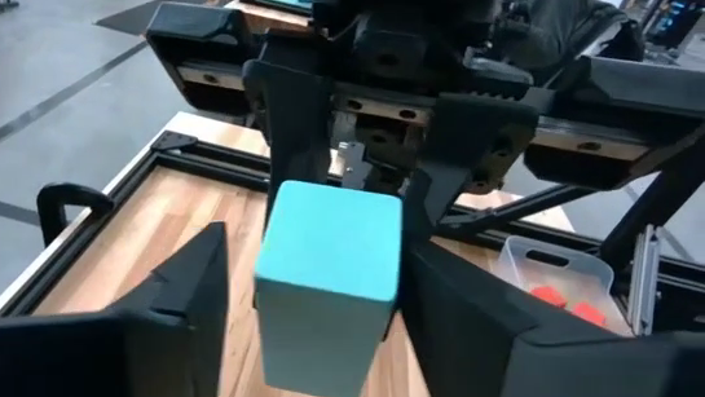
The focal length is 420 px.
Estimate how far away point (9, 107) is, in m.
2.33
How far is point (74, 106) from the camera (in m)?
2.46
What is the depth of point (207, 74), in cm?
16.4
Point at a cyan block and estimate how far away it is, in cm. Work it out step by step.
Position in the image: (326, 272)
Edge pixels: (256, 280), (394, 303)
Size in pixels = √((394 − 256)² + (303 − 280)²) = 140 px
Physical size ≈ 2.8 cm
Depth = focal length × physical size ÷ size in pixels = 420 × 2.8 ÷ 140 = 8.4 cm
